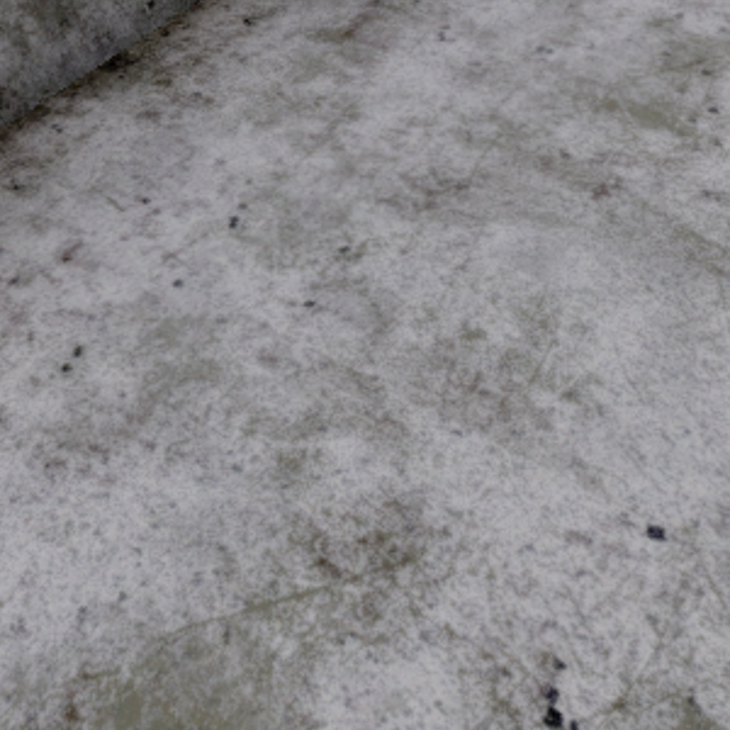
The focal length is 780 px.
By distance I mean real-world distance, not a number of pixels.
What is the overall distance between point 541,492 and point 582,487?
6 cm

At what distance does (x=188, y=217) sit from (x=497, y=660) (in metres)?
1.13

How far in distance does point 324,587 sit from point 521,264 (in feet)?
2.26

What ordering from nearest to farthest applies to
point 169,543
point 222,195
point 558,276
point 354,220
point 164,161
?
point 169,543
point 558,276
point 354,220
point 222,195
point 164,161

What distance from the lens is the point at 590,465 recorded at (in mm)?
1221

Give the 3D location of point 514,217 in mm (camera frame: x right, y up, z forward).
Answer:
(313, 309, 1568)

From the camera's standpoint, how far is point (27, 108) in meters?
2.15

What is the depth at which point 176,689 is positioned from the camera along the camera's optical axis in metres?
1.15

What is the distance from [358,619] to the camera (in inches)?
45.6

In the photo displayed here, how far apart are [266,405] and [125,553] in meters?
0.31

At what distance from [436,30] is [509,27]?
207 millimetres

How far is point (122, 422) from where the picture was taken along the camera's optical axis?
1.44m

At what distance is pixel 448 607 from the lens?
45.0 inches

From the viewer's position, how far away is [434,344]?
141 cm

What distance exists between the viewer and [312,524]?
4.11ft

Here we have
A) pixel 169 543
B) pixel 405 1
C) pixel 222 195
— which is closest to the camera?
pixel 169 543

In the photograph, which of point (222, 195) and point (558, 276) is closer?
point (558, 276)

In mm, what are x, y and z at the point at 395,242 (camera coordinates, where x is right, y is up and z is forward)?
(66, 260, 1587)

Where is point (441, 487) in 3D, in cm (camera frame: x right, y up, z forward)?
(12, -18, 125)

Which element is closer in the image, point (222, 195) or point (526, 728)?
point (526, 728)

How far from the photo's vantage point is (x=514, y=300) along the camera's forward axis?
56.7 inches

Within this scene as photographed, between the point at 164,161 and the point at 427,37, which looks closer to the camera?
the point at 164,161

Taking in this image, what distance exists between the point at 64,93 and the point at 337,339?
51.4 inches
